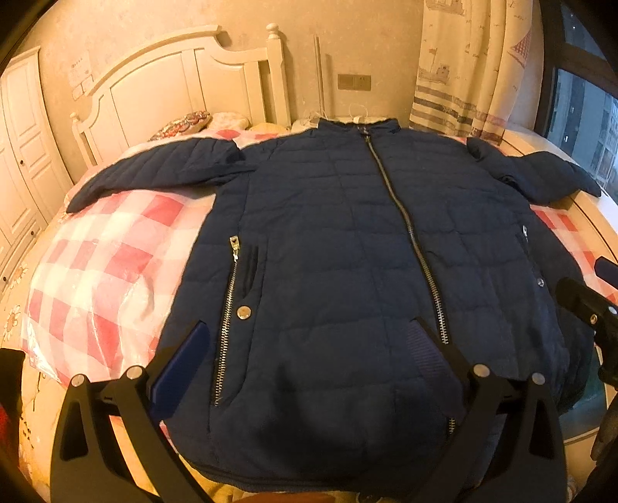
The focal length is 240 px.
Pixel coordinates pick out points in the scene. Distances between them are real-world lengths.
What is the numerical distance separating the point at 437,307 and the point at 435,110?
100.4cm

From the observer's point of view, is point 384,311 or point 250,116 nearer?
point 384,311

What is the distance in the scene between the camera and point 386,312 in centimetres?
18.4

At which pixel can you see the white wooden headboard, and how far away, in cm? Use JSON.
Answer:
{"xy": [174, 77], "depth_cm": 87.1}

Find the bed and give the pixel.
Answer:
(97, 279)

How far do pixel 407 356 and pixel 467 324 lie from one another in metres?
0.069

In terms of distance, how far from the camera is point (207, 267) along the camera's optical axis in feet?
0.806

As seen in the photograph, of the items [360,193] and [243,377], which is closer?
[243,377]

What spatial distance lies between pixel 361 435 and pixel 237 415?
91 millimetres

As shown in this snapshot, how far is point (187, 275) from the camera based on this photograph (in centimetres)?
23.9

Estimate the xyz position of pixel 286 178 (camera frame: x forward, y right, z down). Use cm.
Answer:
(36.4, -3.5, -12.1)

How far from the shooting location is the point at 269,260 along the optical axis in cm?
24.4

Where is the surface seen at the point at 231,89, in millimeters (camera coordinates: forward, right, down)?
(976, -404, -862)

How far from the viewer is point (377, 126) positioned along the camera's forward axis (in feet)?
1.568

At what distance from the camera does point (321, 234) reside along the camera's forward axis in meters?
0.256

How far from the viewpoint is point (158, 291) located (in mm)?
248

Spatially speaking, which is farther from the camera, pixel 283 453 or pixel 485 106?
pixel 485 106

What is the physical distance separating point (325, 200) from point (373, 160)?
0.162m

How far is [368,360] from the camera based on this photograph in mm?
159

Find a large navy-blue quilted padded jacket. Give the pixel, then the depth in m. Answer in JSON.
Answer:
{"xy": [348, 240], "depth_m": 0.246}
